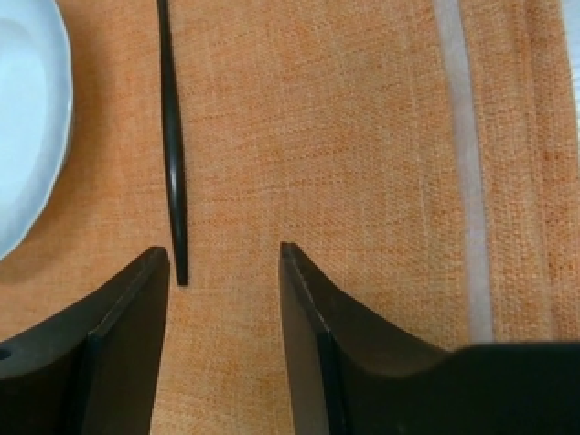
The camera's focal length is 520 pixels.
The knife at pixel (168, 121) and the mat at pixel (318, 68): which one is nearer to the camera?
The mat.
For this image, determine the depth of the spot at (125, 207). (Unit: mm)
Estimated at 265 mm.
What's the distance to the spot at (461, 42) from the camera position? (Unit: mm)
Its depth is about 184 mm.
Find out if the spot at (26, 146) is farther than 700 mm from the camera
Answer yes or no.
No.
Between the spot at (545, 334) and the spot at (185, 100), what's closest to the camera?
It's the spot at (545, 334).
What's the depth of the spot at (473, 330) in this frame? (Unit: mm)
158 mm, roughly.
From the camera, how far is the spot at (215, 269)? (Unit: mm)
It's roughly 229 mm from the lens.
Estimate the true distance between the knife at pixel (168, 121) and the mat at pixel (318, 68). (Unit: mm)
About 81 mm.
